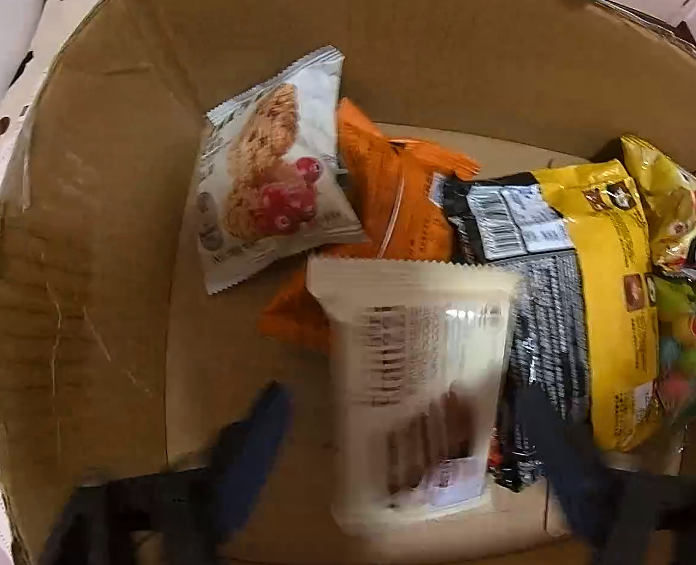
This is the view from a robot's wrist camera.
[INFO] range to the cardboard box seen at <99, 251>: 116 millimetres.
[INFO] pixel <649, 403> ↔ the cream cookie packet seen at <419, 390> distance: 125 millimetres.
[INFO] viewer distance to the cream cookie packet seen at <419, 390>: 124 millimetres.
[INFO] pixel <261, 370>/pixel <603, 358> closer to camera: Pixel <603, 358>.
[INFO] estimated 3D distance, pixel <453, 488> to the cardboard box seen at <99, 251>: 165 millimetres.
